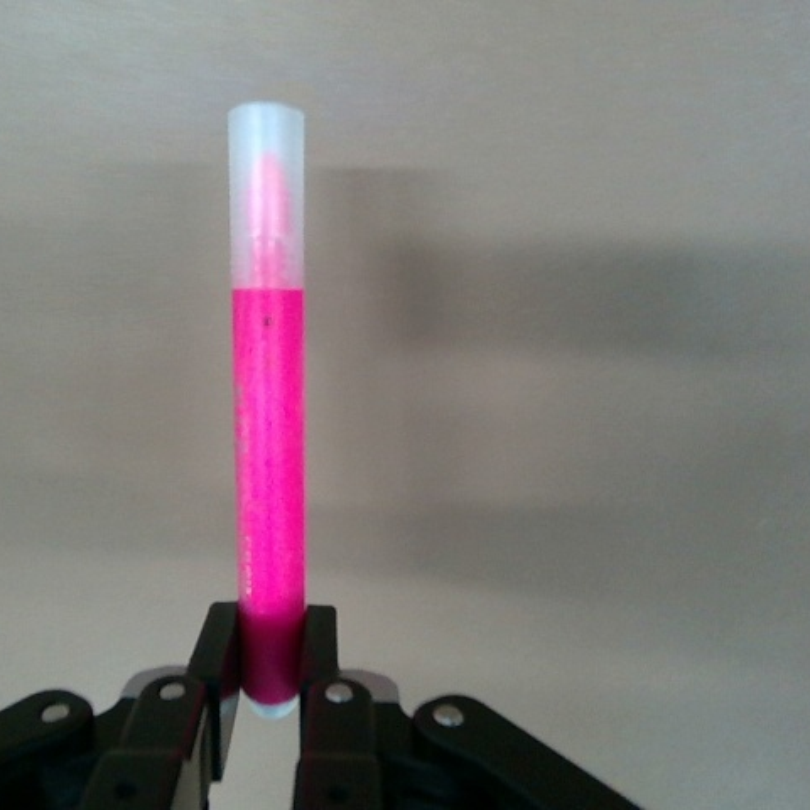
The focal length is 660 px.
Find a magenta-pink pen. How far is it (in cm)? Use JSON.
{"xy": [265, 130], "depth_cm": 12.2}
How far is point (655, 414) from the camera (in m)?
0.20
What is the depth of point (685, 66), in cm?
16.8
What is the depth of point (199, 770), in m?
0.11
